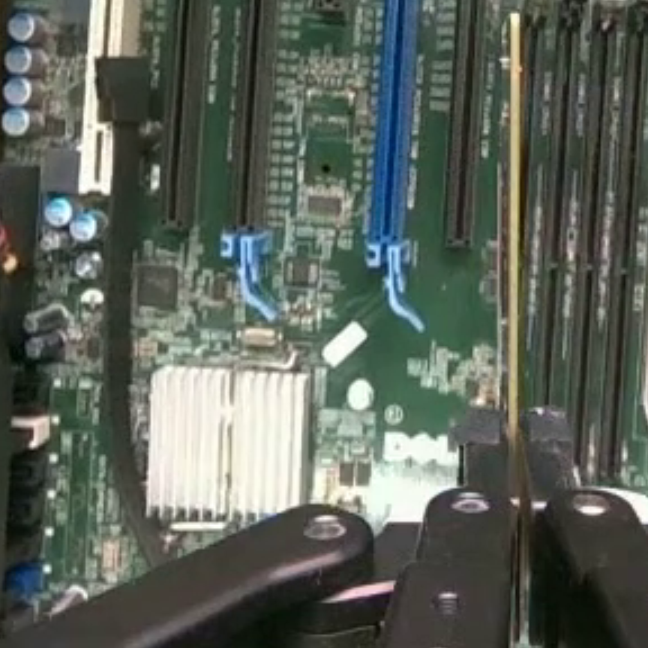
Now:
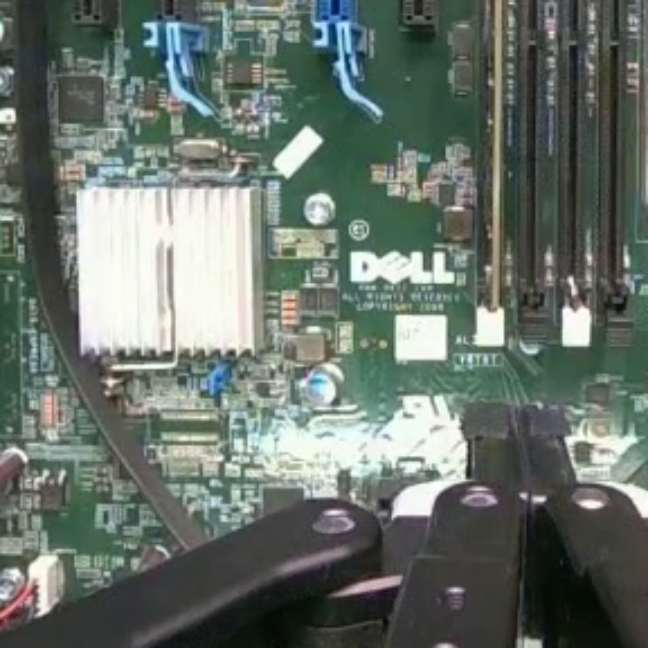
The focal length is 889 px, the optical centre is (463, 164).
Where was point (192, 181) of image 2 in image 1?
[252, 365]
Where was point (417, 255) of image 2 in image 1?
[443, 438]
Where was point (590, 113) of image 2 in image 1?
[600, 327]
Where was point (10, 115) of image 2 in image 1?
[94, 296]
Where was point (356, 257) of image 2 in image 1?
[390, 438]
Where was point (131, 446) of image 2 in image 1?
hidden
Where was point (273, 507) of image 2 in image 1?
out of view
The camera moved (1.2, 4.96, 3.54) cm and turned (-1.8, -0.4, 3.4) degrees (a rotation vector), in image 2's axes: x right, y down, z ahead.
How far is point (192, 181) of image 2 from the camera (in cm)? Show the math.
In image 1: (252, 365)
Lens distortion: small
With the camera's turn undone = (252, 365) rotated by (1.8, 0.4, -3.4) degrees = (271, 347)
Parallax in y = 347 - 181 = 166 px
Pixels from centre = 347 - 164 = 183 px
Depth = (focal length * move down - pixels from centre * move ahead) / parallax = (889 * 4.96 - 183 * 3.54) / 166 = (4409.44 - 647.82) / 166 = 3761.62 / 166 = 22.7 cm
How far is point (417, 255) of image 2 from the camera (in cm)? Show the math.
In image 1: (443, 438)
Lens distortion: small
With the camera's turn undone = (443, 438) rotated by (1.8, 0.4, -3.4) degrees = (465, 408)
Parallax in y = 408 - 255 = 153 px
Pixels from centre = 408 - 164 = 244 px
Depth = (focal length * move down - pixels from centre * move ahead) / parallax = (889 * 4.96 - 244 * 3.54) / 153 = (4409.44 - 863.76) / 153 = 3545.68 / 153 = 23.2 cm
